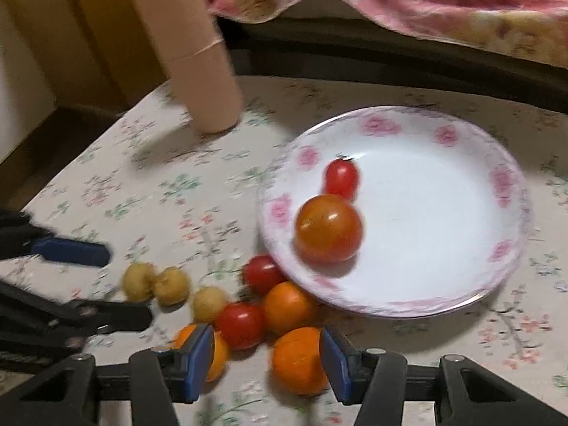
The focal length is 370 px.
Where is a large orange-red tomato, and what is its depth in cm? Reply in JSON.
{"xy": [328, 229], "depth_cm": 20.5}
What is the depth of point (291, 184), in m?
0.26
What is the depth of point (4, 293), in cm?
13.8
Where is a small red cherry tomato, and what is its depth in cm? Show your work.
Location: (341, 177)
Edge pixels: (324, 172), (359, 182)
Apparent span = √((359 - 324)² + (182 - 172)²) = 36 px
Physical span ≈ 2.6 cm
Distance from the camera = focal length · physical span / apparent span = 370 · 2.6 / 36 = 26.7 cm
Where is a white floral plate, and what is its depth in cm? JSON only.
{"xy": [511, 212], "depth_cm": 19.4}
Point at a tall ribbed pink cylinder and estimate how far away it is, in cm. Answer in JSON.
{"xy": [184, 41], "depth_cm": 27.4}
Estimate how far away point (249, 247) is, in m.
0.27
